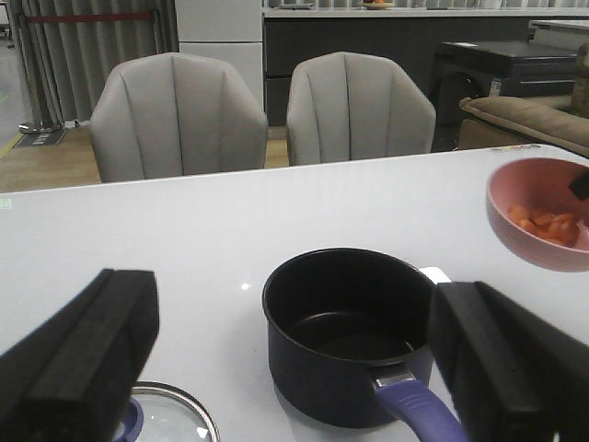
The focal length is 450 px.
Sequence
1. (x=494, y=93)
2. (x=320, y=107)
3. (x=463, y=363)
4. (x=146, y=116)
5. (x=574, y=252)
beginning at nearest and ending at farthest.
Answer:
(x=463, y=363), (x=574, y=252), (x=146, y=116), (x=320, y=107), (x=494, y=93)

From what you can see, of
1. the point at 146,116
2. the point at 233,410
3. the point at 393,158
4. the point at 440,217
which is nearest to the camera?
the point at 233,410

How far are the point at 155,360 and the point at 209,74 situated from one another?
1.02 meters

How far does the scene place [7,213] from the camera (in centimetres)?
74.8

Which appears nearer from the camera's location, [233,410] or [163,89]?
[233,410]

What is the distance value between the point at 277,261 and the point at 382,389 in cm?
31.5

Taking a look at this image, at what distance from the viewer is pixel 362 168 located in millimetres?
961

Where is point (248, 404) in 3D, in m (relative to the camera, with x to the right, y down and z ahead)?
(-0.043, 0.187, 0.417)

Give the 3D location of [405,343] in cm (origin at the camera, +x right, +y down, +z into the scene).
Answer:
(11.7, 15.2, 48.2)

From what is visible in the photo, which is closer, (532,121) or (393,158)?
(393,158)

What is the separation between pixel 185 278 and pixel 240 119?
0.79m

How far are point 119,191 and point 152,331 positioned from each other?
79.1cm

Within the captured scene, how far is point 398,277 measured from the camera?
18.51 inches

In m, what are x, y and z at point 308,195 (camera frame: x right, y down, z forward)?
(0.025, -0.009, 0.831)

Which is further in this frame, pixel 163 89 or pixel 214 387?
pixel 163 89

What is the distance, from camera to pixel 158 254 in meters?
0.65

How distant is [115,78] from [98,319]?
1308 mm

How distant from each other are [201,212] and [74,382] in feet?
2.32

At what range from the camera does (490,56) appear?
2067 millimetres

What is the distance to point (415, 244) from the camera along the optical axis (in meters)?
0.68

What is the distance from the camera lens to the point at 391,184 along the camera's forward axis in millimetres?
884

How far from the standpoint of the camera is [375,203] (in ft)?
2.64

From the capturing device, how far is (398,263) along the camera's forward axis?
0.47m
